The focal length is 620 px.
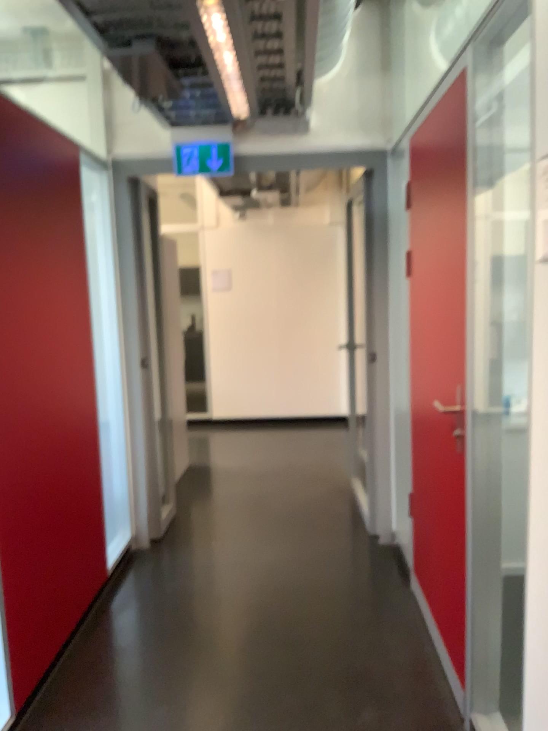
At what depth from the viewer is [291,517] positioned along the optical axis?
397 cm

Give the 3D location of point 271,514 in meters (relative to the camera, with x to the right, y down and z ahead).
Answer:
(-0.03, 0.98, 4.02)

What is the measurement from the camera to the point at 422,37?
3133mm

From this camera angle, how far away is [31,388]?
2252 millimetres

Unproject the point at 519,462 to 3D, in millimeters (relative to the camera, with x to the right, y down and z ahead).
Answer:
(720, 293, 1818)

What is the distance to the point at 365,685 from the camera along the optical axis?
7.40 ft

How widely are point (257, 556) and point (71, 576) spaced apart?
1.10m

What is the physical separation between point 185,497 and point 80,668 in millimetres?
2003

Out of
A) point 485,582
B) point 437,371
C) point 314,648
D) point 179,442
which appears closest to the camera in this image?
point 485,582

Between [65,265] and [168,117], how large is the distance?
3.76 ft

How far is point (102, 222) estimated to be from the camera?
3.25 meters

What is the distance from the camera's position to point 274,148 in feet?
10.9

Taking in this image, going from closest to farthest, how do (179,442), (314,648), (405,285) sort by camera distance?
(314,648) < (405,285) < (179,442)

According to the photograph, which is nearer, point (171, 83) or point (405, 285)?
point (171, 83)

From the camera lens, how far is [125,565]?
129 inches

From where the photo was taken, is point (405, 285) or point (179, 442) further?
point (179, 442)

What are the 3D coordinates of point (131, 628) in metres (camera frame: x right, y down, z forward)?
(-0.63, 1.16, 2.69)

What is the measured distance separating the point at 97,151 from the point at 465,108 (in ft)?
6.97

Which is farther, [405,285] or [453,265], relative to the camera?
[405,285]

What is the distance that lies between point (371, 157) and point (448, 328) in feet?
5.12

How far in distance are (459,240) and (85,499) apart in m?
1.95

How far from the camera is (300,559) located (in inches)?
131

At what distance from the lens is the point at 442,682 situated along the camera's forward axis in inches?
88.1
